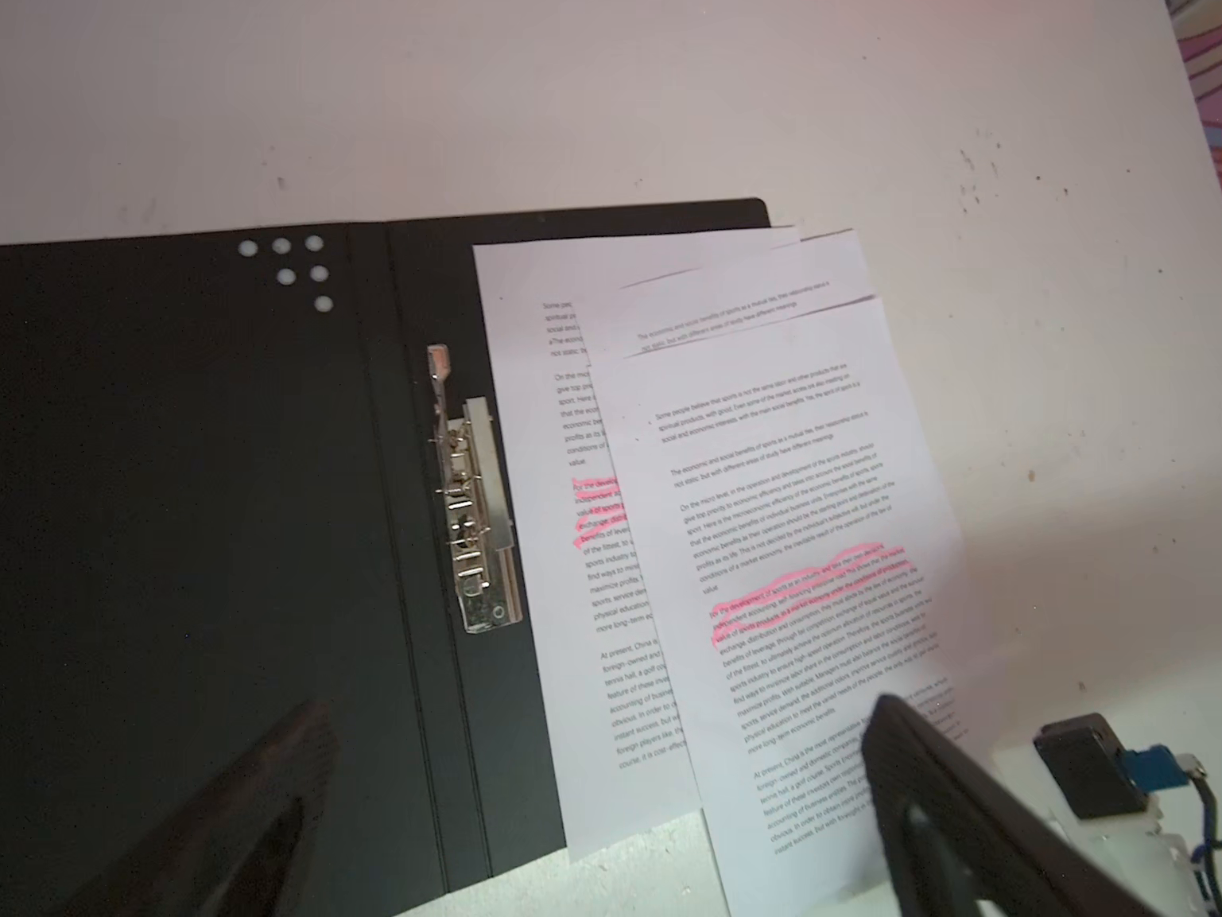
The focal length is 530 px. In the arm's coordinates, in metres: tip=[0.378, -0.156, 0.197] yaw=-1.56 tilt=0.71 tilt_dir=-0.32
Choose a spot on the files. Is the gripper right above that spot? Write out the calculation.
Files: at (773, 474)
Where the gripper would land: (484, 615)
Error right in the picture ~ 0.170 m
Error up in the picture ~ 0.071 m
Picture right, in the arm's axes = (cos(yaw), sin(yaw)) = (cos(-1.56), sin(-1.56)) = (0.011, -1.000)
Picture up, in the arm's axes = (-sin(yaw), cos(yaw)) = (1.000, 0.011)
Move = error right * picture right + error up * picture up = 0.170 * (0.011, -1.000) + 0.071 * (1.000, 0.011) = (0.073, -0.169) m
Goal = tip + move = (0.378, -0.156) + (0.073, -0.169) = (0.451, -0.325) m
Length of the move = sqrt(0.073**2 + (-0.169)**2) = 0.184 m
Lined up (within 0.02 m)? 0.184 >= 0.02, so no
